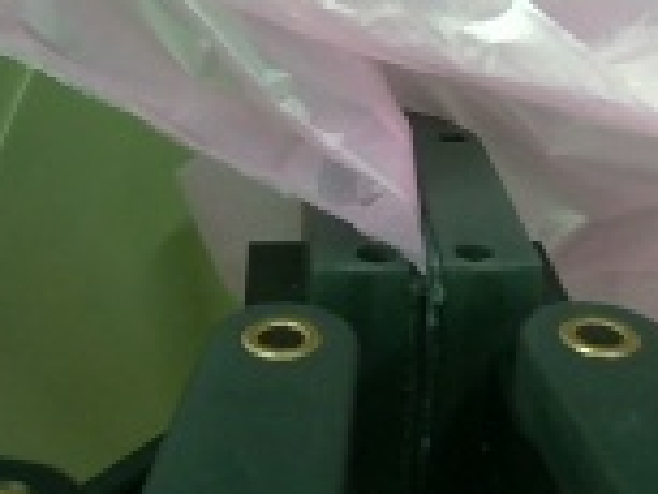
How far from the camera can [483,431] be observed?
0.297ft

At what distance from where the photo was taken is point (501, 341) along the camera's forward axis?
87 mm

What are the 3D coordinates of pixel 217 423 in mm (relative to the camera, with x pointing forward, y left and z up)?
(67, 8, -12)

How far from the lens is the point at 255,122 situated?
9.9cm

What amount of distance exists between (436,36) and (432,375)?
0.037 meters

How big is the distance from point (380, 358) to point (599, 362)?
2.2 centimetres

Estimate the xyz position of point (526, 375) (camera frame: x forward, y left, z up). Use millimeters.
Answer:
(77, -16, -10)

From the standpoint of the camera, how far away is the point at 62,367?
0.502ft

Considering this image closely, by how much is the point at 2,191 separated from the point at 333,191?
76mm

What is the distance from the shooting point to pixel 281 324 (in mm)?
80

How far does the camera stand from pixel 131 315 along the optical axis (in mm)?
167

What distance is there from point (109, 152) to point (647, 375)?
11.9cm

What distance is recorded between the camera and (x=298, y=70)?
101mm

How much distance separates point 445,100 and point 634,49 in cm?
2.3

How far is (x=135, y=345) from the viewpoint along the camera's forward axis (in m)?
0.167

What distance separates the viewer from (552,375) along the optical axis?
0.074 metres

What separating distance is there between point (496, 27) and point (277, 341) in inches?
1.75

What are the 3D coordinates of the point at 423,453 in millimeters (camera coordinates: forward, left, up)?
(91, -9, -20)
